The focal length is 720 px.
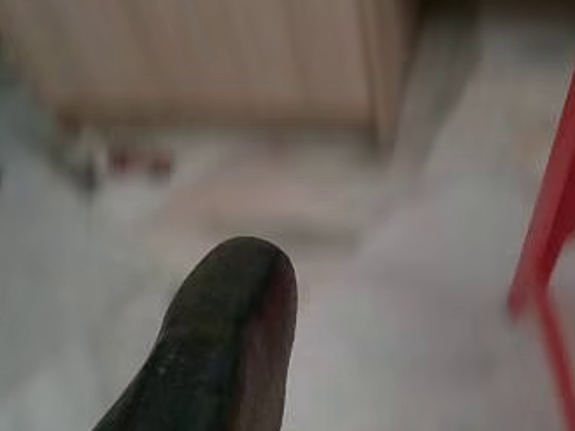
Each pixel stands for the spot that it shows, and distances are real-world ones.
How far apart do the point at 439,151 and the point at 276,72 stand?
288 mm

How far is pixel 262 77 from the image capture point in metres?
1.087

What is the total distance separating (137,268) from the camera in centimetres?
106.7

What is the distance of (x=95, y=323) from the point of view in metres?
1.007

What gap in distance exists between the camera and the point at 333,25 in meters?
0.988

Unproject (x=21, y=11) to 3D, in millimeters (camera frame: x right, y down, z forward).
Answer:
(-375, -293, 1108)

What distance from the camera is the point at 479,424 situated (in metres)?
0.799

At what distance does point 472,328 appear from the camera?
886mm

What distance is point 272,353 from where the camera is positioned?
8.9cm

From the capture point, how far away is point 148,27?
1.070 meters

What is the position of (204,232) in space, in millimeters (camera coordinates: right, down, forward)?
(-120, 27, 1096)

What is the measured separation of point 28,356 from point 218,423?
1001 mm

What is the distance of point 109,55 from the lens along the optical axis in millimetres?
1127

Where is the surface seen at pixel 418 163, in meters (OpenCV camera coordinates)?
(0.212, -0.082, 1.122)

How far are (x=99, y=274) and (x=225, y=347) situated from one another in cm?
103.6
